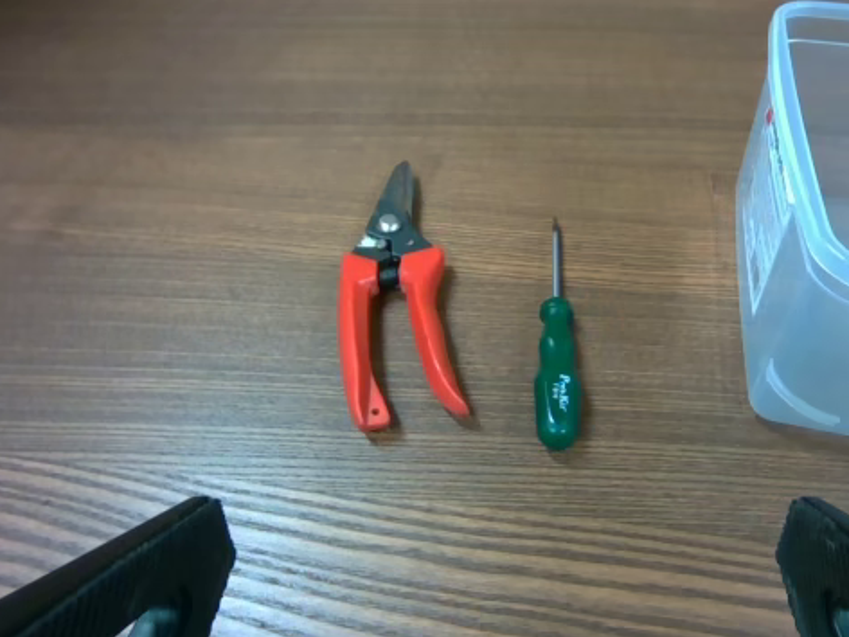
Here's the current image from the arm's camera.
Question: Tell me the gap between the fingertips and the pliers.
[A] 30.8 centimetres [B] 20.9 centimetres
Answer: [B] 20.9 centimetres

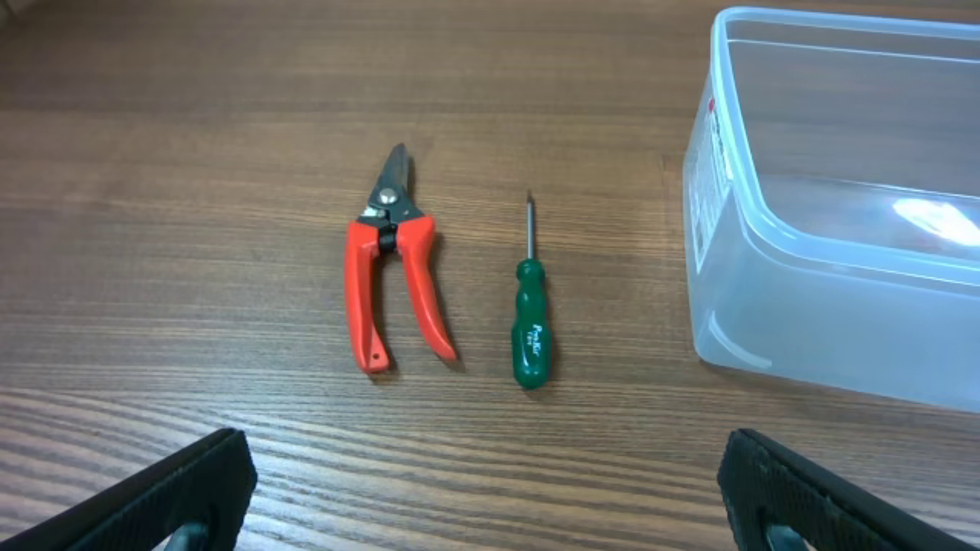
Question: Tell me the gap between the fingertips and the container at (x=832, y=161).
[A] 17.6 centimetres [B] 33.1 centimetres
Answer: [B] 33.1 centimetres

